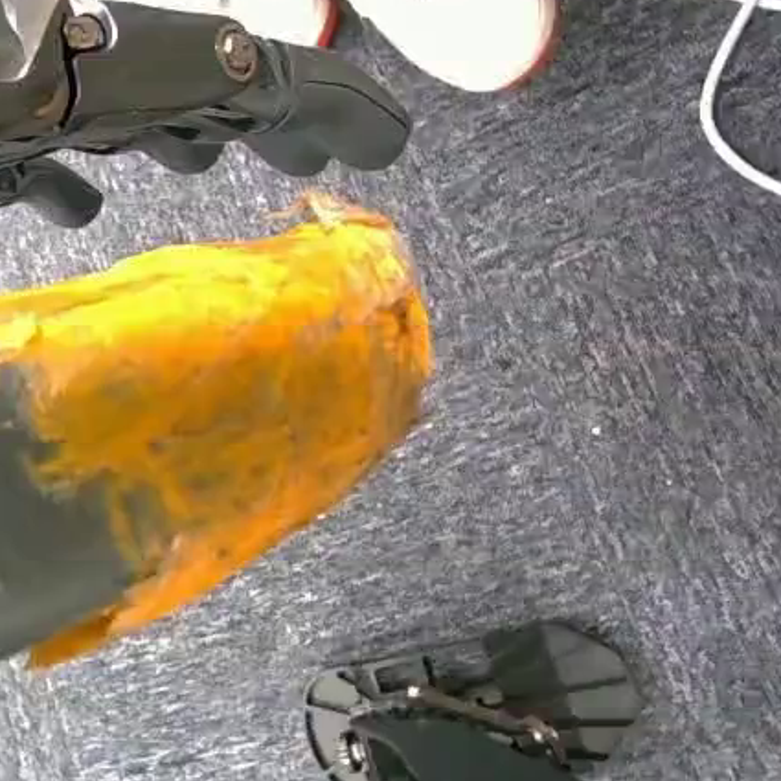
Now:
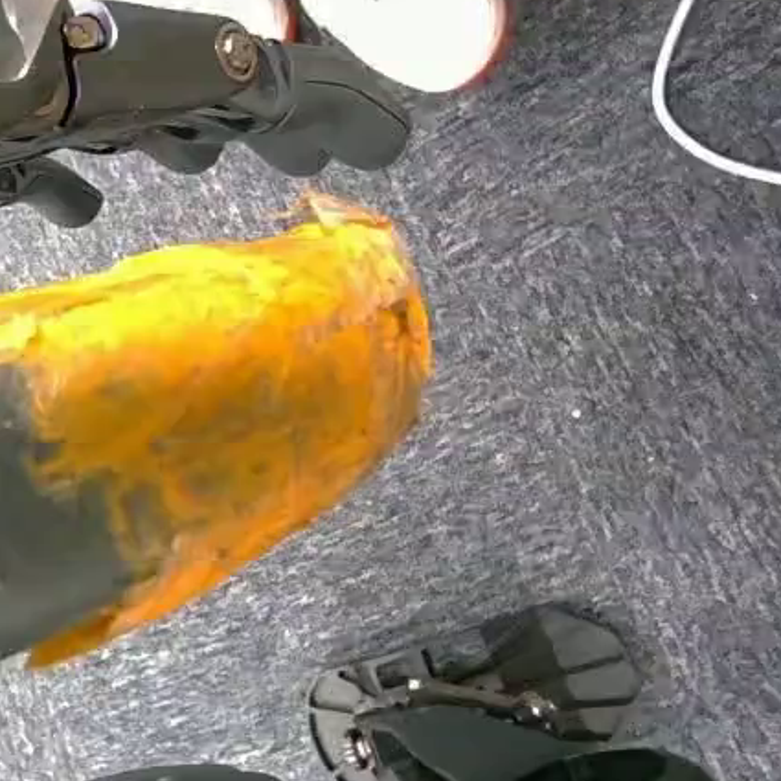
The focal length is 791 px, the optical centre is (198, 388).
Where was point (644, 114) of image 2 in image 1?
[690, 127]
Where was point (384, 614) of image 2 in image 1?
[387, 618]
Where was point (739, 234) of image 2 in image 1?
[780, 258]
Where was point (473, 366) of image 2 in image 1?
[494, 375]
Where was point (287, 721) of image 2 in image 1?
[283, 716]
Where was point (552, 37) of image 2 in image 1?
[600, 41]
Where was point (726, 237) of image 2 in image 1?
[766, 261]
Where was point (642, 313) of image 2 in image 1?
[672, 332]
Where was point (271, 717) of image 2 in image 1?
[267, 711]
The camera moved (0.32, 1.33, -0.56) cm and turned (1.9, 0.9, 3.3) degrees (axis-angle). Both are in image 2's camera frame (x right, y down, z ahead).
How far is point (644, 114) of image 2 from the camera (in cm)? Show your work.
Same point in image 1: (690, 127)
Lens distortion: small
Corrected for the turn = (690, 127) rotated by (-1.9, -0.9, -3.3) degrees = (653, 131)
Shift in y = 131 − 114 = 17 px
Pixels from centre = 131 − 388 = -257 px
Depth = (focal length × move down − pixels from centre × move ahead) ÷ shift = (791 × 1.33 − (-257) × (-0.56)) ÷ 17 = (1052.03 − 143.92) ÷ 17 = 908.11 ÷ 17 = 53.4 cm
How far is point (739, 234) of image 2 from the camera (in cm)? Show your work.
Same point in image 1: (780, 258)
Lens distortion: too large to triangulate
Depth ≈ 50.2 cm
